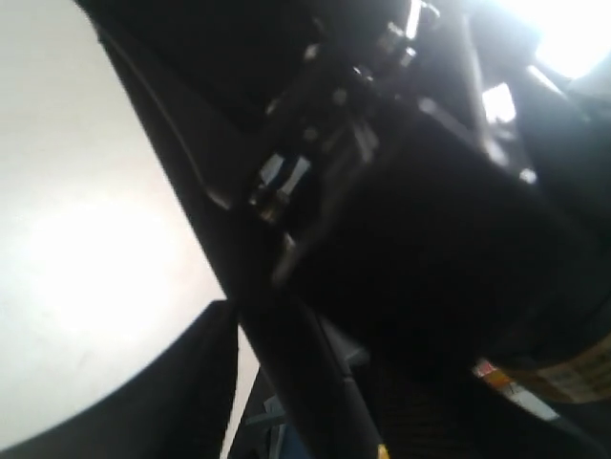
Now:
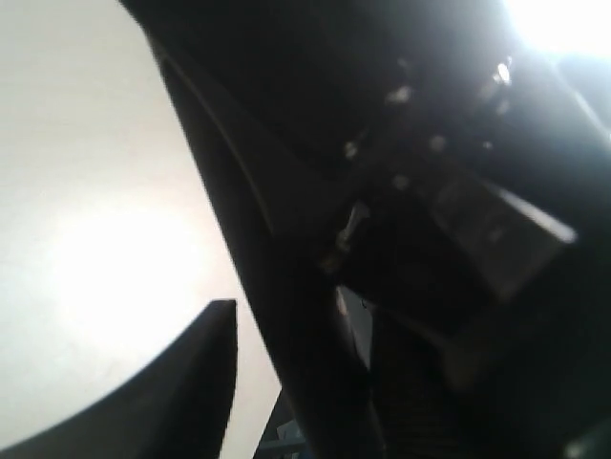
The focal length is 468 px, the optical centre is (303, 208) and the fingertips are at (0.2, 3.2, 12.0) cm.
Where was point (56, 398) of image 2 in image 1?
[32, 391]
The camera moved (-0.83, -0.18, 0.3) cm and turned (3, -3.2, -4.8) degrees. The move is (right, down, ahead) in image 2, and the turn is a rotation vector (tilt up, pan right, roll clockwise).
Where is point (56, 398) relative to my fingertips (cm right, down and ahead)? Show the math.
Match in image 1: (32, 391)
Lens distortion: small
Without the rotation = (32, 391) rotated by (-3, 3.2, 4.8) degrees = (46, 391)
Disparity in x = 46 − 56 = -10 px
Pixels from centre = 46 − 303 = -257 px
Depth = (focal length × move right − pixels from centre × move ahead) / disparity = (468 × (-0.83) − (-257) × 0.3) / (-10) = (-388.44 − (-77.1)) / (-10) = -311.34 / (-10) = 31.1 cm
Right of the camera ≈ -16.2 cm
Down from the camera ≈ 12.4 cm
From the fingertips = (right, down, depth) − fingertips = (-16.2, 12.4, 31.1) − (0.2, 3.2, 12.0) = (-16.4, 9.2, 19.1) cm
Would closing now pinch that exact spot? no
